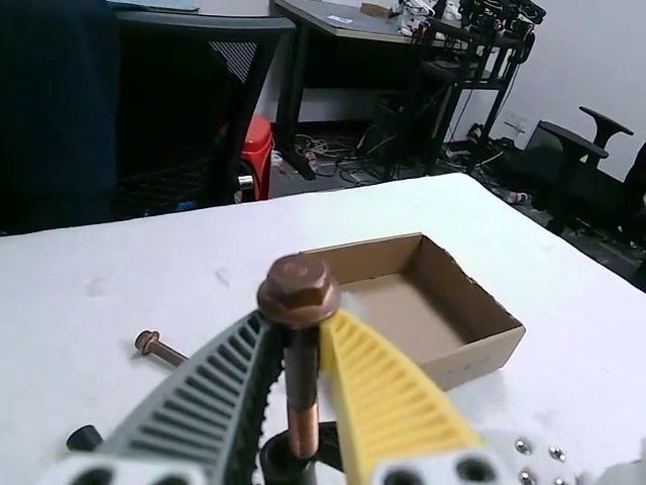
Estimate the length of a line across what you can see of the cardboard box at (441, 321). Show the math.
Real size ≈ 16.5 cm
Edge pixels: (360, 243), (492, 371)
Apparent size = sqrt((492 - 360)^2 + (371 - 243)^2) = 184 px
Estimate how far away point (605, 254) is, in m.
2.09
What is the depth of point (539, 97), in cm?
252.0
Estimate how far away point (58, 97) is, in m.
0.44
